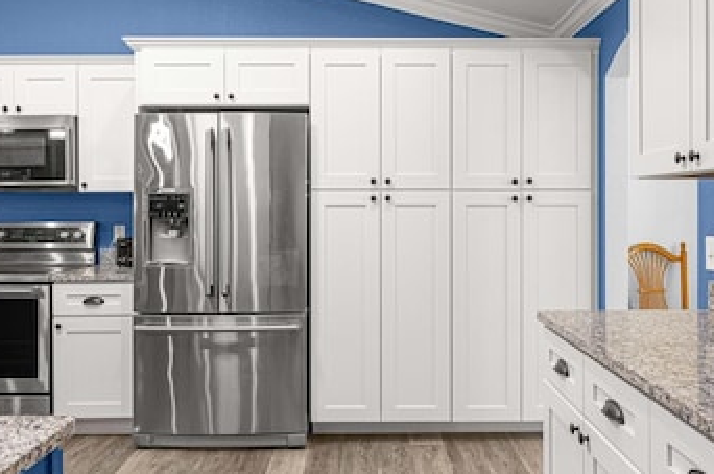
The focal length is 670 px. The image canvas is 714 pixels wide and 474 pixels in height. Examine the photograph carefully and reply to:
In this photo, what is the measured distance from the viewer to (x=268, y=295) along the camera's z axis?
3.60m

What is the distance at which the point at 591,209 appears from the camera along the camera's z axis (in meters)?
3.73

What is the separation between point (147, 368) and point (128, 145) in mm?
1327

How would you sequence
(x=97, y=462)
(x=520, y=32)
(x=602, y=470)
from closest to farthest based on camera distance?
1. (x=602, y=470)
2. (x=97, y=462)
3. (x=520, y=32)

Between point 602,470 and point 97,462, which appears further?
point 97,462

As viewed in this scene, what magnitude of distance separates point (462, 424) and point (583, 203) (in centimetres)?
141

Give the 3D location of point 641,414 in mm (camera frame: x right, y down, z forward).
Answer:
(649, 401, 1543)

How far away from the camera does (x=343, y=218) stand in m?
3.73

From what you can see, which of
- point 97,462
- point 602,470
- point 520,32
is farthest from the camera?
point 520,32

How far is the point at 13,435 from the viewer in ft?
3.80

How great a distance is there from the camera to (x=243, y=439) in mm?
3647

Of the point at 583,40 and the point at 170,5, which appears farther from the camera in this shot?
the point at 170,5

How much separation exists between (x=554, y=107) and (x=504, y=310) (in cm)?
117

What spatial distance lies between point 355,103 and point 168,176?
1085 millimetres

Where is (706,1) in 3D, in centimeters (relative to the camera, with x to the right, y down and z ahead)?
(96, -65, 180)

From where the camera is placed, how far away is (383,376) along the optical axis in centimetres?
376

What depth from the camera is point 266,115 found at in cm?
355

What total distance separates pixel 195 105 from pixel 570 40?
6.94 feet

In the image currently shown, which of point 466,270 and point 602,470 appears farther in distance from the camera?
point 466,270

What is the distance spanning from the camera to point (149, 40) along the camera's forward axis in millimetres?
3728

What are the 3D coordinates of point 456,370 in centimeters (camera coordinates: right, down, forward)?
(55, 73, 377)

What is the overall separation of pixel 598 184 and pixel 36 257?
3442 mm

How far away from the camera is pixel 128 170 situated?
4026 millimetres
